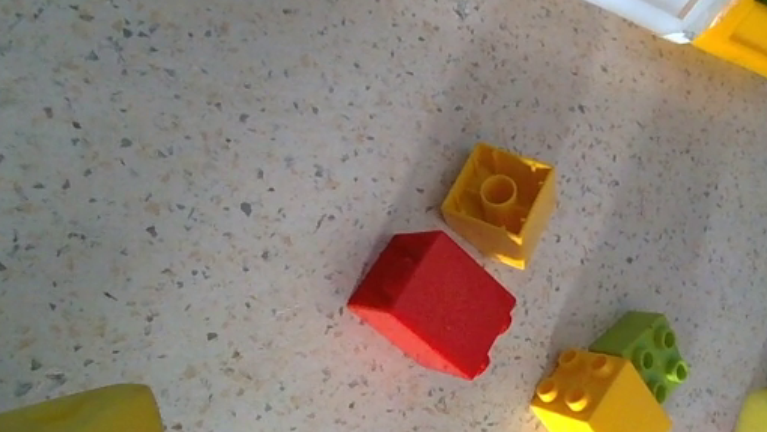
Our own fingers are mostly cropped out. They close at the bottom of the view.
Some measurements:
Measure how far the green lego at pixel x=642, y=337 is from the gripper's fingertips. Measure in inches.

7.0 inches.

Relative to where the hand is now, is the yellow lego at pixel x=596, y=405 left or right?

Right.

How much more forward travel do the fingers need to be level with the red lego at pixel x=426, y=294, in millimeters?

80 millimeters.

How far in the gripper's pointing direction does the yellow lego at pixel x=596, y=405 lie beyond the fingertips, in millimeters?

91 millimeters.

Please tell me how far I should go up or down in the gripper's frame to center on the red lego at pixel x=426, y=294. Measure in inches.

Down 1.3 inches.

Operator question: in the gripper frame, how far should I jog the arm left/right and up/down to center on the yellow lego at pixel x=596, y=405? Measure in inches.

Right 2.2 inches and down 3.6 inches.

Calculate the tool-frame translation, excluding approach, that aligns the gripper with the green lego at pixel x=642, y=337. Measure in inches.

Right 3.3 inches and down 3.6 inches.

